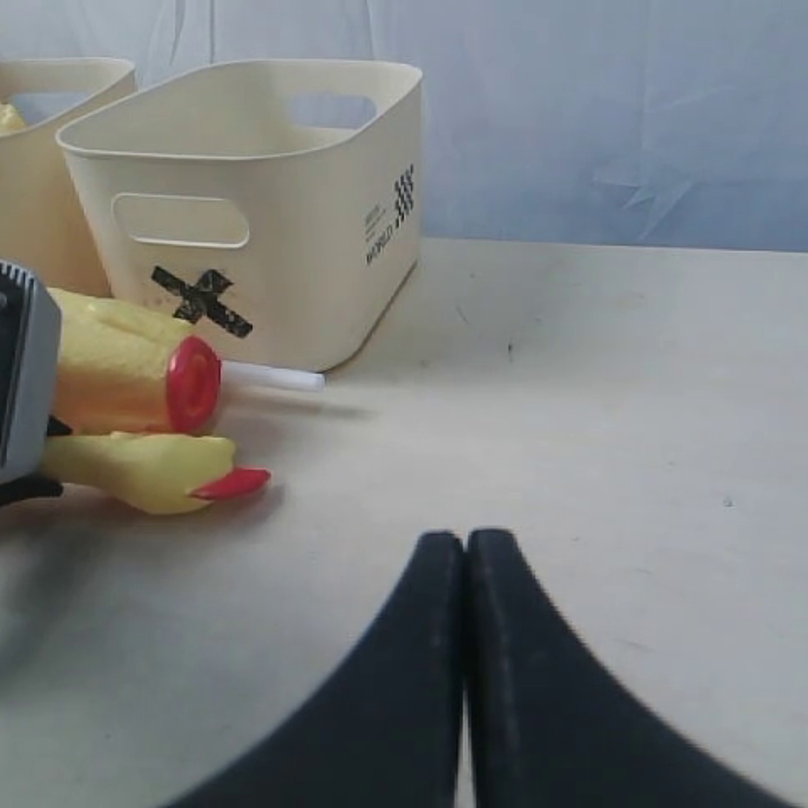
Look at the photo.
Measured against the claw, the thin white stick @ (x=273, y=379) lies left.
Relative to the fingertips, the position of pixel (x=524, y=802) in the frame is lower.
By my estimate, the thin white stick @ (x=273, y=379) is 50.3 centimetres from the camera.
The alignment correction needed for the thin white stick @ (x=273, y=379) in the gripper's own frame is 11.1 centimetres left and 11.0 centimetres down.
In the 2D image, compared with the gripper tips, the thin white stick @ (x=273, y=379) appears higher.
